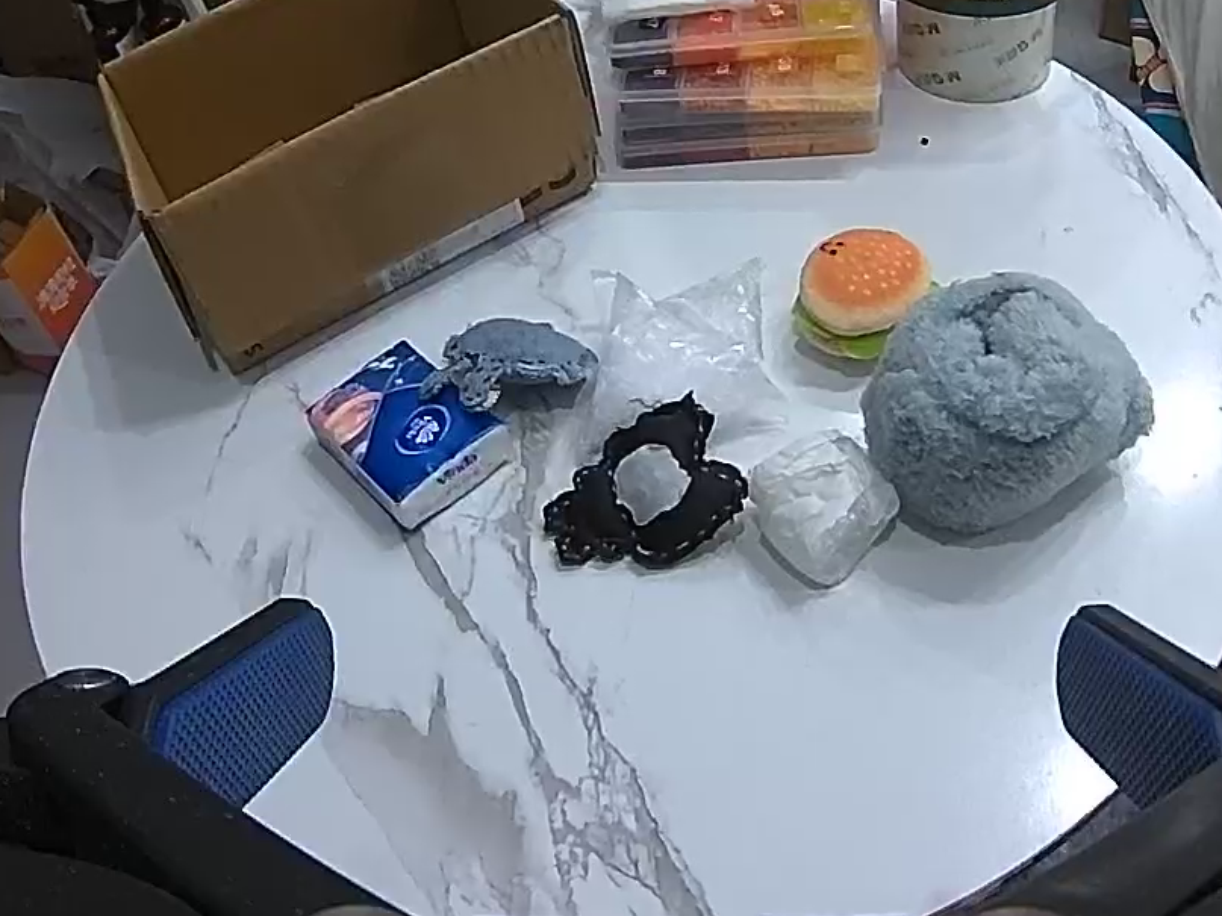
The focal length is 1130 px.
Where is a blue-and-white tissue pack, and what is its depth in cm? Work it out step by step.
Position in the image: (412, 448)
Opposite edges: (359, 482), (453, 393)
Apparent span = sqrt((453 - 359)^2 + (482 - 393)^2) = 129 px
True span: about 5.0 cm
Distance from the camera = focal length * true span / apparent span = 1130 * 5.0 / 129 = 43.8 cm
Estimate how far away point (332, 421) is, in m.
0.432
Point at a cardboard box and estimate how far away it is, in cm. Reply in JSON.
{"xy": [386, 106], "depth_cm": 44.6}
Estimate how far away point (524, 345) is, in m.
0.444
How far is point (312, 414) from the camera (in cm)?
43.9
